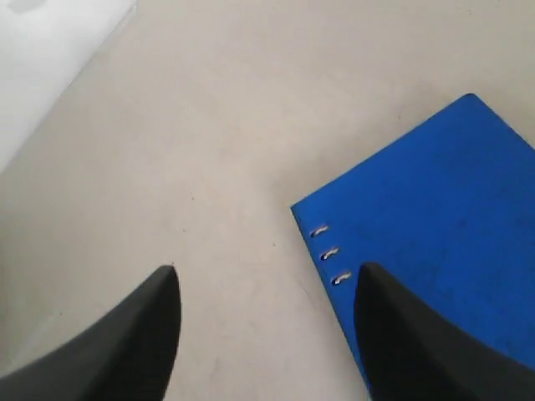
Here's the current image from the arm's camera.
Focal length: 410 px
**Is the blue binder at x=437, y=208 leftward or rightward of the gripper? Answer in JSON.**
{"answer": "right"}

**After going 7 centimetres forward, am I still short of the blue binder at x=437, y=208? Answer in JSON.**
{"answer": true}

